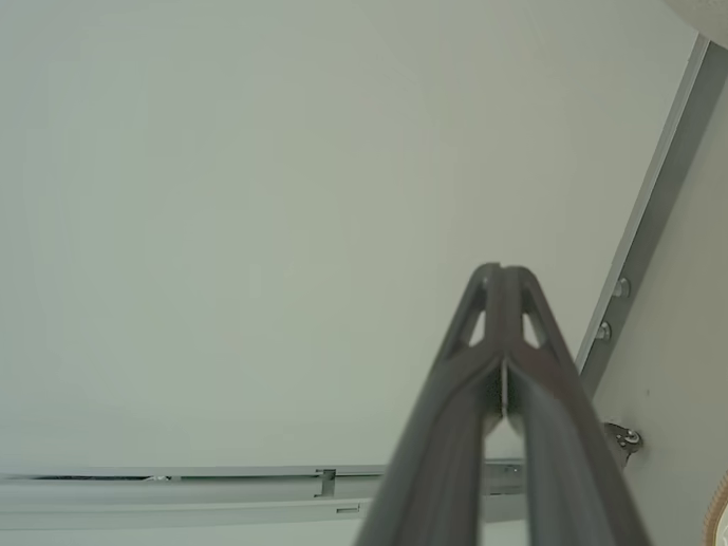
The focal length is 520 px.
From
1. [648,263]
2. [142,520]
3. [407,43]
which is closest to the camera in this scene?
[407,43]

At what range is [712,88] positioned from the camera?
603mm

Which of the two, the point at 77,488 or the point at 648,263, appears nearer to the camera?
the point at 648,263

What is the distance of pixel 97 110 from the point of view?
0.647 m

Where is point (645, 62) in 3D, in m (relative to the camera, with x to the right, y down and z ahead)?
(0.351, -0.267, 0.583)

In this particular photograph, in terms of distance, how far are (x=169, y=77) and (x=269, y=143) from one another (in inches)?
4.94

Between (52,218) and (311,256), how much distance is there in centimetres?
31.0

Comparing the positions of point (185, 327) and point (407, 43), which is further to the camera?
point (185, 327)

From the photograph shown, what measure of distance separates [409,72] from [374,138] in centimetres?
9.4

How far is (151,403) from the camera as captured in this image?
0.901 metres

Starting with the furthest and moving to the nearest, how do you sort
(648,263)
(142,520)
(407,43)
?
(142,520), (648,263), (407,43)

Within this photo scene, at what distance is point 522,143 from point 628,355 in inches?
16.97

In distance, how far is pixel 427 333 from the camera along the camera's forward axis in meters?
0.824

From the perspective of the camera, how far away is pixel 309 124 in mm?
651

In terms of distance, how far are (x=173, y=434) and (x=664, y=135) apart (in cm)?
88.9

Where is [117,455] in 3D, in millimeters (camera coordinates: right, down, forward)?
(-391, 296, 964)

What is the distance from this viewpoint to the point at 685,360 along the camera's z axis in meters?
0.669

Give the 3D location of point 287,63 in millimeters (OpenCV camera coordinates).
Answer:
(-86, -240, 613)

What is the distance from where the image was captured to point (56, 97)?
64.1cm

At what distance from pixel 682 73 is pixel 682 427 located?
1.608 feet

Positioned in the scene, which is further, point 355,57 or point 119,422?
point 119,422

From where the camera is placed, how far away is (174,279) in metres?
0.772

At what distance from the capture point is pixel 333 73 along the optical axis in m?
0.615
